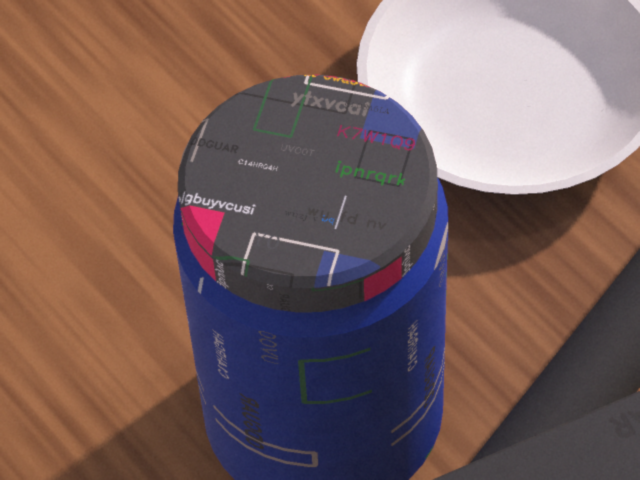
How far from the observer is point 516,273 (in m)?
0.642

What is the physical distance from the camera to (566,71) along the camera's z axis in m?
0.678

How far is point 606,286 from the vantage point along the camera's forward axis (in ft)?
2.094

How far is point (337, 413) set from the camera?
1.795ft

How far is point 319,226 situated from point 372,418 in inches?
2.74

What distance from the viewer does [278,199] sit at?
0.513m

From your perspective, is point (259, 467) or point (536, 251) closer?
point (259, 467)

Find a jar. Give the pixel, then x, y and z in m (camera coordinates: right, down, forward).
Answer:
(315, 281), at (-0.001, 0.010, 0.501)

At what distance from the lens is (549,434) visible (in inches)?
17.25

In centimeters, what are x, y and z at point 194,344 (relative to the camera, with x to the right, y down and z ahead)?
(-3.3, 2.7, 55.9)

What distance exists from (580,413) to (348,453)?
0.068 meters

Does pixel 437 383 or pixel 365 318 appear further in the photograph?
pixel 437 383

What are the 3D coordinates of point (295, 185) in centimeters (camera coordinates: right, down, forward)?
(-0.6, -1.3, 51.5)

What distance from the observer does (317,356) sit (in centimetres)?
52.2

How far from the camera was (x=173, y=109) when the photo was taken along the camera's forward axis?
0.681 metres

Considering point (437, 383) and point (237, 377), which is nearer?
point (237, 377)

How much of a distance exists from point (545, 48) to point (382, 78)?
0.056 m
